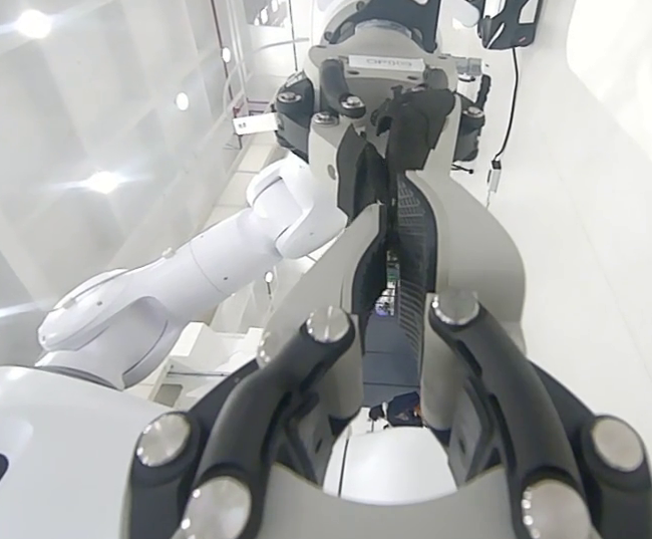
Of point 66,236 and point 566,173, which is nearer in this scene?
point 566,173

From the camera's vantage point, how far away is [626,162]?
1.508 metres

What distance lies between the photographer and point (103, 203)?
5503 mm

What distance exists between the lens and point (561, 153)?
2.154 metres

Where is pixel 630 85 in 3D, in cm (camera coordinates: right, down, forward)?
(29.7, -17.7, 37.1)

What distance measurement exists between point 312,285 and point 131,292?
1.654ft

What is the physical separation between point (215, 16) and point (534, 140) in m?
6.015

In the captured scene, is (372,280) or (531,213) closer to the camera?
(372,280)

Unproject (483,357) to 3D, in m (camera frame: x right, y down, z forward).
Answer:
(0.029, 0.015, 0.080)

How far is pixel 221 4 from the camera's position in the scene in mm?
6695

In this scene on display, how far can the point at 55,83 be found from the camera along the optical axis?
4.717 metres

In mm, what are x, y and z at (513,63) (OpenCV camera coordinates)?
(1416, -1550, 2996)

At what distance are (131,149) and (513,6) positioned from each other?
4.781 meters

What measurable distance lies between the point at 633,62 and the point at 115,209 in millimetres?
5976

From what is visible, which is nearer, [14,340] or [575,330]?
[575,330]

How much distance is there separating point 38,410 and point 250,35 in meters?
7.738

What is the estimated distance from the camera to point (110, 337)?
0.555 meters

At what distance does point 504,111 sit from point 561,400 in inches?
145.82

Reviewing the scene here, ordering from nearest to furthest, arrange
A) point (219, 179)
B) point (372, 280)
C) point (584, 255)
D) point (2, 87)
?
point (372, 280) → point (584, 255) → point (2, 87) → point (219, 179)

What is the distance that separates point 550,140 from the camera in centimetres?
231.5

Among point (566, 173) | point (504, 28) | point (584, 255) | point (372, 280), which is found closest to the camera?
point (372, 280)

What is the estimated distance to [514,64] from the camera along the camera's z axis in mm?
2994

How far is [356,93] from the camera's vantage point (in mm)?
178
